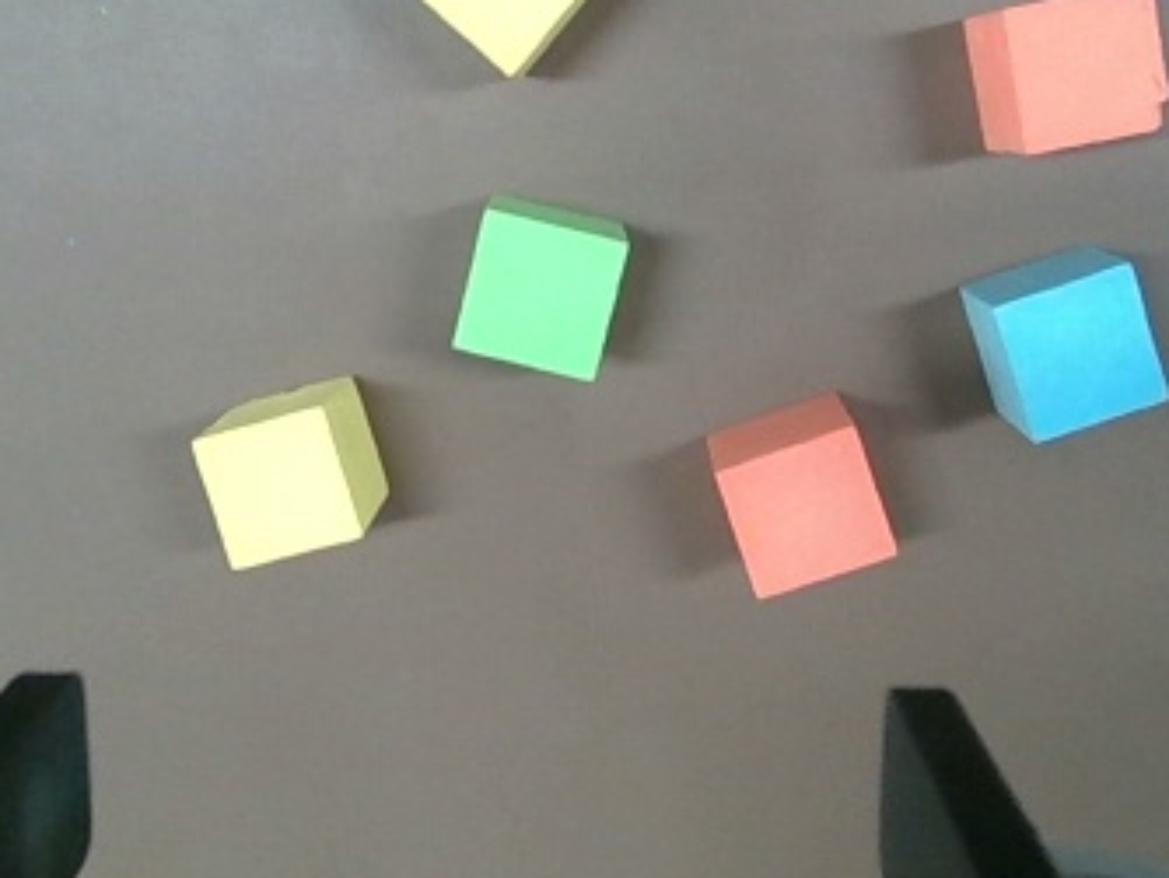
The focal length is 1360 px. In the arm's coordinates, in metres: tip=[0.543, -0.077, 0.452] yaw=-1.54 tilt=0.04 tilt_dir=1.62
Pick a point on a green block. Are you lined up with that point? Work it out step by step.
Green block: at (547, 288)
Spot straight below the gripper: (588, 310)
Offset right in the image ≈ -0.017 m
Offset up in the image ≈ 0.010 m
Image right, in the arm's axes = (cos(yaw), sin(yaw)) = (cos(-1.54), sin(-1.54)) = (0.031, -1.000)
Image up, in the arm's axes = (-sin(yaw), cos(yaw)) = (1.000, 0.031)
Move = offset right × image right + offset up × image up = -0.017 × (0.031, -1.000) + 0.010 × (1.000, 0.031) = (0.009, 0.017) m
New position = tip + move = (0.543, -0.077) + (0.009, 0.017) = (0.552, -0.060) m
Length of the move = √(0.009² + 0.017²) = 0.019 m
Lined up (within 0.02 m)? 0.019 < 0.02, so yes
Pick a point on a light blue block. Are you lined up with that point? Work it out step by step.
Light blue block: at (1065, 348)
Spot straight below the gripper: (588, 310)
Offset right in the image ≈ 0.197 m
Offset up in the image ≈ -0.018 m
Image right, in the arm's axes = (cos(yaw), sin(yaw)) = (cos(-1.54), sin(-1.54)) = (0.031, -1.000)
Image up, in the arm's axes = (-sin(yaw), cos(yaw)) = (1.000, 0.031)
Move = offset right × image right + offset up × image up = 0.197 × (0.031, -1.000) + (-0.018) × (1.000, 0.031) = (-0.012, -0.198) m
New position = tip + move = (0.543, -0.077) + (-0.012, -0.198) = (0.531, -0.275) m
Length of the move = √((-0.012)² + (-0.198)²) = 0.198 m
Lined up (within 0.02 m)? 0.198 ≥ 0.02, so no
